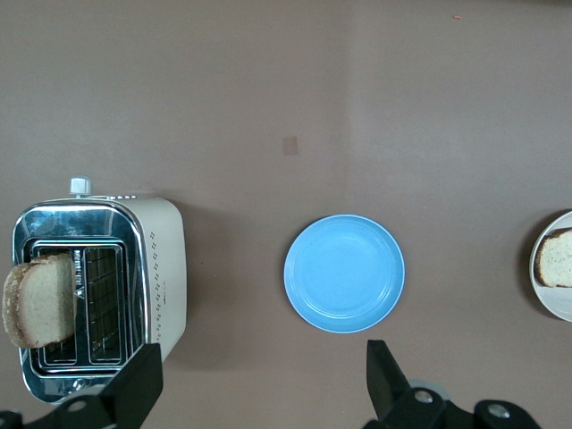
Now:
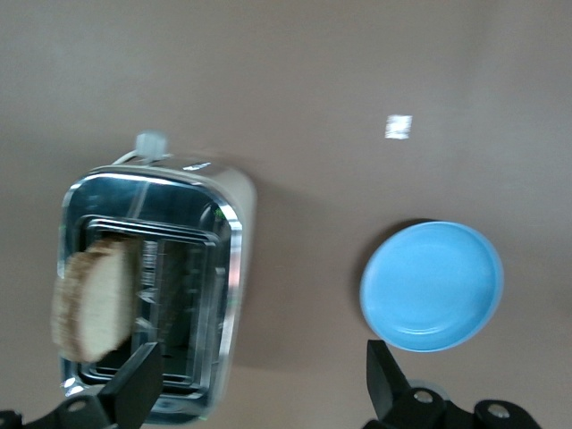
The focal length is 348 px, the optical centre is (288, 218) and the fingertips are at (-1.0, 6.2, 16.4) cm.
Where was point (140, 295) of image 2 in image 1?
[75, 294]
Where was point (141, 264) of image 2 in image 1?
[74, 270]
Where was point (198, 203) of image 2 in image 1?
[107, 217]
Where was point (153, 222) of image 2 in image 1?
[77, 236]
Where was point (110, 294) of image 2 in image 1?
[49, 295]
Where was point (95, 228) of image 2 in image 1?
[36, 247]
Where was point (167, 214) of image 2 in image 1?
[86, 229]
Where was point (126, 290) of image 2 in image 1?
[64, 292]
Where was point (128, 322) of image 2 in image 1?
[69, 319]
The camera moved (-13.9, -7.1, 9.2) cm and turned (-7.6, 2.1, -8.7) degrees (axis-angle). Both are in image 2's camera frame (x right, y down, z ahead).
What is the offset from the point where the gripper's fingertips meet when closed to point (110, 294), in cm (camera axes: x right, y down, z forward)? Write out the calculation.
Same point in image 1: (49, 295)
Lens distortion: small
With the camera's turn undone = (49, 295) rotated by (7.6, -2.1, 8.7) degrees = (28, 211)
Shift in y = 211 - 294 = -83 px
Pixels from centre = 211 - 218 = -7 px
Depth = (focal length · move down - pixels from centre · move ahead) / shift = (348 · (-7.1) - (-7) · 9.2) / (-83) = (-2470.8 - (-64.4)) / (-83) = -2406.4 / (-83) = 29.0 cm
Right of the camera ≈ -15.1 cm
Down from the camera ≈ 6.4 cm
From the fingertips = (right, down, depth) - fingertips = (-15.1, 6.4, 29.0) - (-1.0, 6.2, 16.4) = (-14.1, 0.2, 12.6) cm
Would the fingertips close on that exact spot? no
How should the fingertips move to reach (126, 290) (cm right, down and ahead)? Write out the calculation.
Same point in image 1: (64, 292)
Lens distortion: small
With the camera's turn undone = (64, 292) rotated by (7.6, -2.1, 8.7) degrees = (43, 210)
Shift in x = 43 - 126 = -83 px
Pixels from centre = 43 - 288 = -245 px
Depth = (focal length · move right - pixels from centre · move ahead) / shift = (348 · (-13.9) - (-245) · 9.2) / (-83) = (-4837.2 - (-2254)) / (-83) = -2583.2 / (-83) = 31.1 cm
Right of the camera ≈ -14.7 cm
Down from the camera ≈ 6.5 cm
From the fingertips = (right, down, depth) - fingertips = (-14.7, 6.5, 31.1) - (-1.0, 6.2, 16.4) = (-13.7, 0.3, 14.7) cm
Would the fingertips close on that exact spot? no
